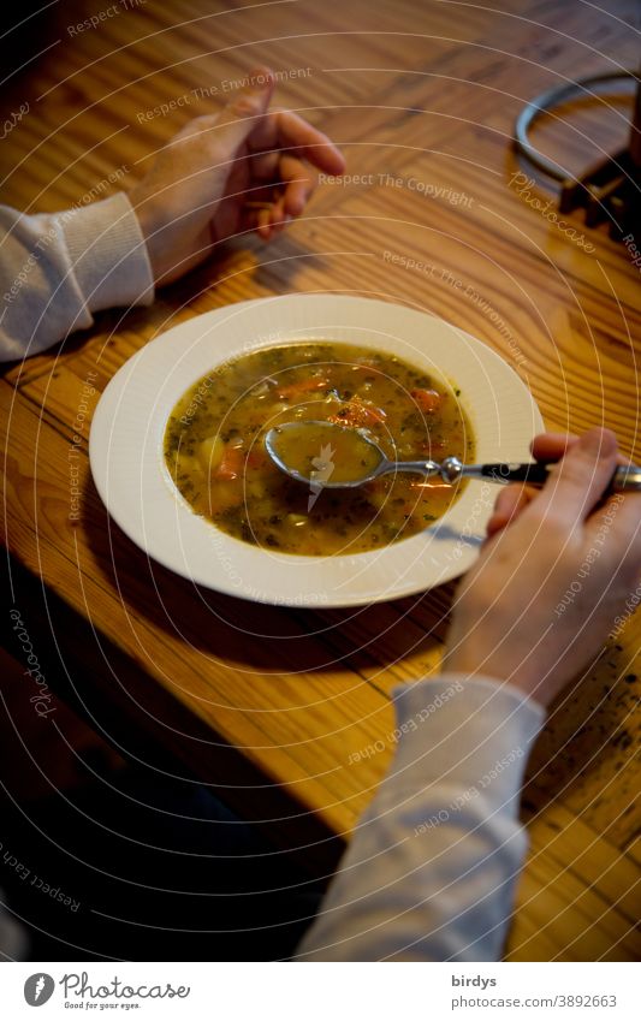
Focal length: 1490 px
d(point (344, 473), the shirt cuff @ (108, 254)): 25.9 centimeters
range point (510, 723) to point (456, 758): 3.1 centimeters
the shirt cuff @ (108, 254) distance from viewpoint: 96.6 centimeters
